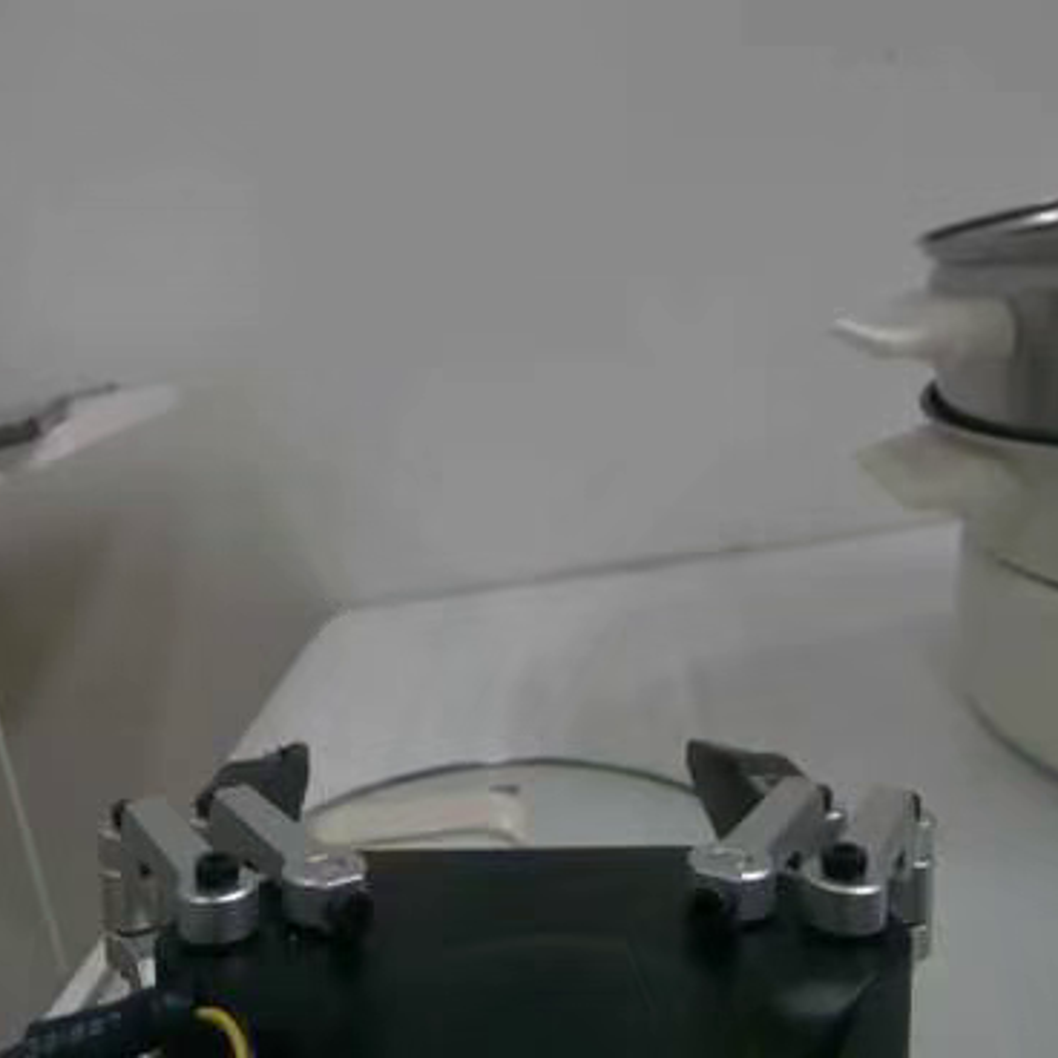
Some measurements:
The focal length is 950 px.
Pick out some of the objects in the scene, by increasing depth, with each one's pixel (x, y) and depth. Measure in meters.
1. white plastic handle: [927, 326], 0.346 m
2. white plastic handle: [921, 467], 0.371 m

